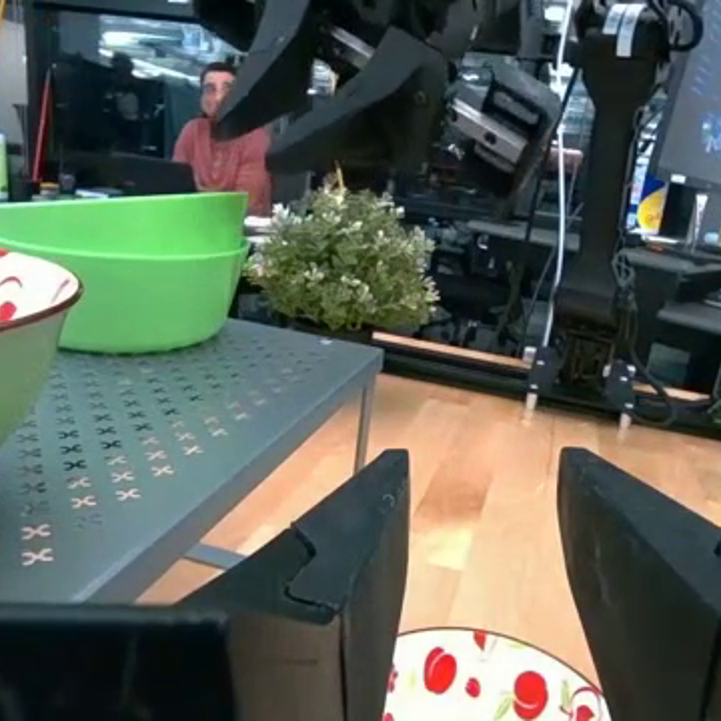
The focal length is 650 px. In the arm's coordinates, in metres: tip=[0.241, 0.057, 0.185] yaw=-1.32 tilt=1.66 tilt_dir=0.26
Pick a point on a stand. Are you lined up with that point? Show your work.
Stand: pixel (111, 503)
Spot straight below the gripper: below the picture
Error right in the picture ≈ -0.089 m
Error up in the picture ≈ 0.064 m
Picture right, in the arm's axes = (cos(yaw), sin(yaw)) = (cos(-1.32), sin(-1.32)) = (0.248, -0.969)
Picture up, in the arm's axes = (-sin(yaw), cos(yaw)) = (0.969, 0.248)
Move = error right × picture right + error up × picture up = -0.089 × (0.248, -0.969) + 0.064 × (0.969, 0.248) = (0.040, 0.102) m
New position = tip + move = (0.241, 0.057) + (0.040, 0.102) = (0.281, 0.159) m
Distance to move = √(0.040² + 0.102²) = 0.110 m
Lined up (within 0.02 m)? 0.110 ≥ 0.02, so no
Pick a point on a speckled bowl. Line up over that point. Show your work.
Speckled bowl: pixel (469, 677)
Spot straight below the gripper: below the picture
Error right in the picture ≈ 0.033 m
Error up in the picture ≈ 0.117 m
Picture right, in the arm's axes = (cos(yaw), sin(yaw)) = (cos(-1.32), sin(-1.32)) = (0.248, -0.969)
Picture up, in the arm's axes = (-sin(yaw), cos(yaw)) = (0.969, 0.248)
Move = error right × picture right + error up × picture up = 0.033 × (0.248, -0.969) + 0.117 × (0.969, 0.248) = (0.122, -0.003) m
New position = tip + move = (0.241, 0.057) + (0.122, -0.003) = (0.363, 0.054) m
Distance to move = √(0.122² + (-0.003)²) = 0.122 m
Lined up before the move (within 0.02 m)? 0.122 ≥ 0.02, so no
